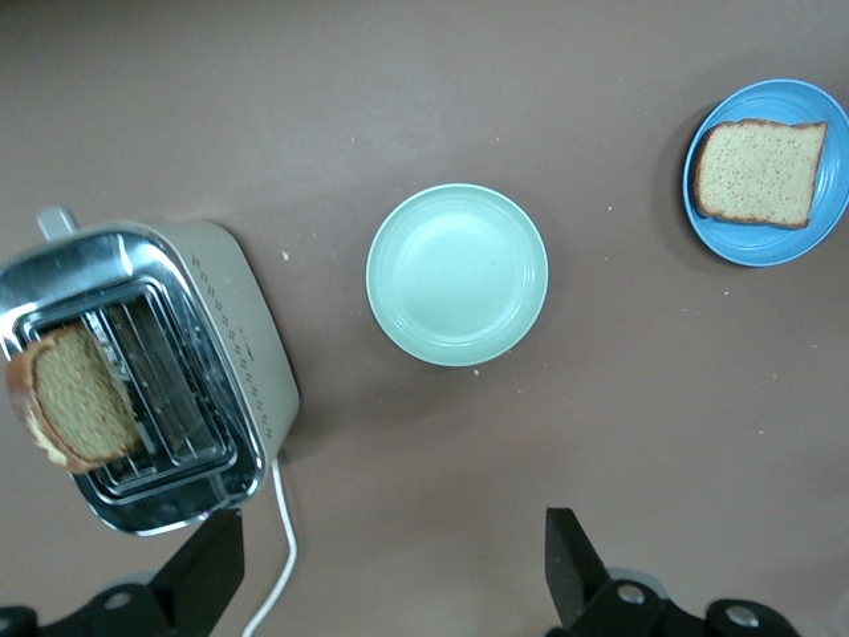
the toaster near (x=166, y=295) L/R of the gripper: left
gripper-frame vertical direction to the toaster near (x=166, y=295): up
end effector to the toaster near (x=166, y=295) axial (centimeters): 22.9
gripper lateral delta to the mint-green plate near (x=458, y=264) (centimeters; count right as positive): 4.2
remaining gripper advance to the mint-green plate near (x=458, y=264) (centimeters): 42.0
